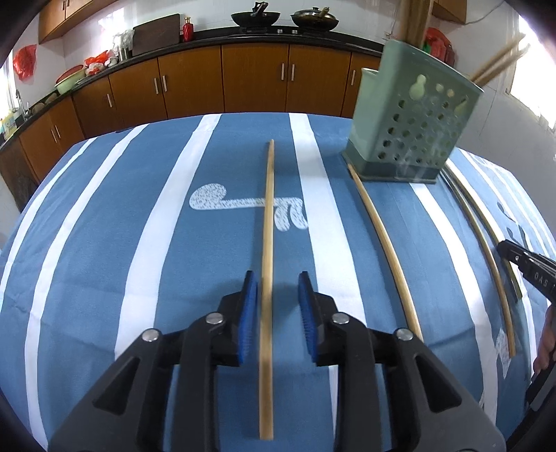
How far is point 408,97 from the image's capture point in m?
0.13

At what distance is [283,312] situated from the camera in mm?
119

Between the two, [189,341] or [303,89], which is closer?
[189,341]

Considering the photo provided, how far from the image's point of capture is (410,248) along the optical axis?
152mm

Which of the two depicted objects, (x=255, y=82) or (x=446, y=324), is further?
(x=255, y=82)

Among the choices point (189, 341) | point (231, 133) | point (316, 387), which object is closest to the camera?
point (189, 341)

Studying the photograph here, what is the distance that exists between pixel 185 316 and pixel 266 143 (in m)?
0.20

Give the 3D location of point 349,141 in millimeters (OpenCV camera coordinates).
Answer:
(79, -94, 214)

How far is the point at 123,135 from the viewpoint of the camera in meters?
0.26

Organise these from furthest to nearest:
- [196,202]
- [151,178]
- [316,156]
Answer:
[316,156] > [151,178] > [196,202]

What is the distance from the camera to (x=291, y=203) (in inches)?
6.93

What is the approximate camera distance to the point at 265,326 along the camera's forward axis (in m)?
0.11

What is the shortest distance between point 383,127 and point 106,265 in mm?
258

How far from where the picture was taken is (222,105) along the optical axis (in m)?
1.12

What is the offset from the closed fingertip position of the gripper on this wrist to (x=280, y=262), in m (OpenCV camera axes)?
(0.003, -0.011, 0.010)

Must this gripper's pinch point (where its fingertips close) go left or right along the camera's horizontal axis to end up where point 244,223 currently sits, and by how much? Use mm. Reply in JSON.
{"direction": "left", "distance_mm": 24}

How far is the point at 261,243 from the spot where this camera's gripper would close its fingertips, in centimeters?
3.2

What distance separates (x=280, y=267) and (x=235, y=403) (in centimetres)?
9.0

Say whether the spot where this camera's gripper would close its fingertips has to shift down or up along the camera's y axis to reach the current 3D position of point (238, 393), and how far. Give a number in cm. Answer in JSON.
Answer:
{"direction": "down", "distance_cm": 5.4}

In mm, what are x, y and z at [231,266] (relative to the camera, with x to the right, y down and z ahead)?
(-30, 26, 137)

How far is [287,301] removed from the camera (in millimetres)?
124

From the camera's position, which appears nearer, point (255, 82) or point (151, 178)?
point (151, 178)

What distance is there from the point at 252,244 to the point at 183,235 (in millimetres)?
54

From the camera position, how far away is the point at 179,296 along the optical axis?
120 millimetres

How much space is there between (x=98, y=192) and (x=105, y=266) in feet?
0.36

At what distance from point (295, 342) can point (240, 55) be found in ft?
4.27

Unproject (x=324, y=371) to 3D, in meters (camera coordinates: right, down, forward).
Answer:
(0.026, 0.080, 0.097)
